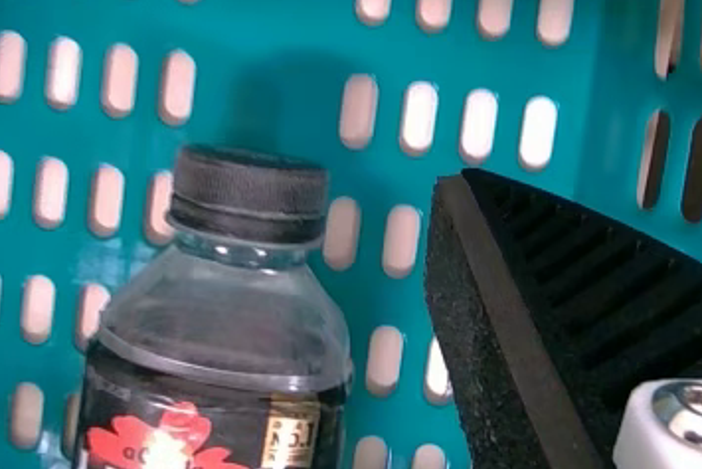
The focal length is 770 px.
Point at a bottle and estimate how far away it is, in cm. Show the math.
Position in the image: (220, 373)
Endpoints: (85, 371), (341, 408)
Size in the image = sqrt((341 - 85)^2 + (408 - 371)^2) = 259 px
Actual size ≈ 6.0 cm
Depth = focal length * actual size / size in the image = 770 * 6.0 / 259 = 17.8 cm
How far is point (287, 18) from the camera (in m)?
0.23
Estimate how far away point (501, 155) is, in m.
0.23
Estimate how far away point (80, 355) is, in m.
0.24
